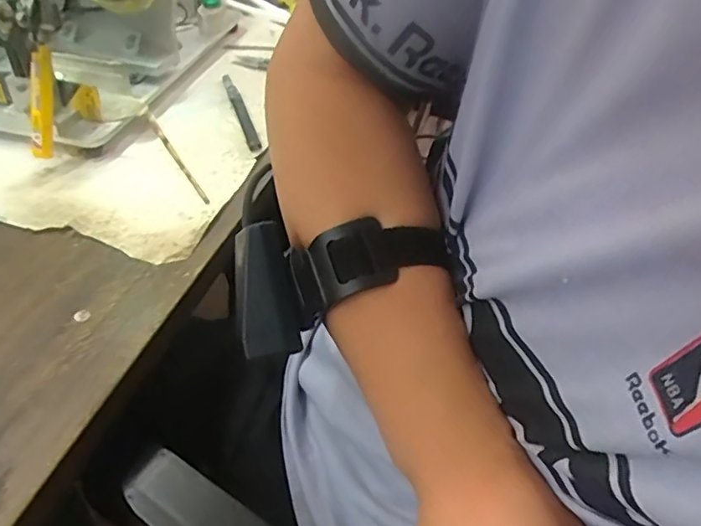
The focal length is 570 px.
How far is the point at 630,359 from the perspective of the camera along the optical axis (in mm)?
192

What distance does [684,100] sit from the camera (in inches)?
6.98

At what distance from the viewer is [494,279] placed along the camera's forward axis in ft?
0.842

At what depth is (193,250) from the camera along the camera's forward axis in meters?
0.424

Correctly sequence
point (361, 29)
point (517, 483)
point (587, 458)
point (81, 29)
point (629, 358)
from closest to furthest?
point (629, 358), point (587, 458), point (517, 483), point (361, 29), point (81, 29)

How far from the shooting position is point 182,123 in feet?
1.823

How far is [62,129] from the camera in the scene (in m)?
0.473

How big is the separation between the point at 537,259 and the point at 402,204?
0.083m

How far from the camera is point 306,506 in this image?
1.221ft

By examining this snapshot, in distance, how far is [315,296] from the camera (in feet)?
0.978

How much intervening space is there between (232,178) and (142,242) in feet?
0.339

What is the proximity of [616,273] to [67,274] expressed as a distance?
0.350m

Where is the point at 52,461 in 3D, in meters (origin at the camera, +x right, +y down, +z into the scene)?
(-0.156, 0.104, 0.293)

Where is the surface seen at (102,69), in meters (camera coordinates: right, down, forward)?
(-0.232, -0.180, 0.525)

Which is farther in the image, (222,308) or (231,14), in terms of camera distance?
(231,14)

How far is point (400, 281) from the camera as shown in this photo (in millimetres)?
284

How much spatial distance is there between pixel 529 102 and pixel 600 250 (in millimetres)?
75

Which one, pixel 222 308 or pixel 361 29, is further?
pixel 222 308

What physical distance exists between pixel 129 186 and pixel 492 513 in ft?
1.240

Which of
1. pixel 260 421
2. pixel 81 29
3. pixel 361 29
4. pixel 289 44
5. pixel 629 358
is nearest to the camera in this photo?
pixel 629 358

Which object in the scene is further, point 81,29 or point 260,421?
point 81,29

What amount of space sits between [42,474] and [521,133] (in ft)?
0.942

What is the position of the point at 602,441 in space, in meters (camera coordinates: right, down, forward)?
(0.089, 0.063, 0.206)
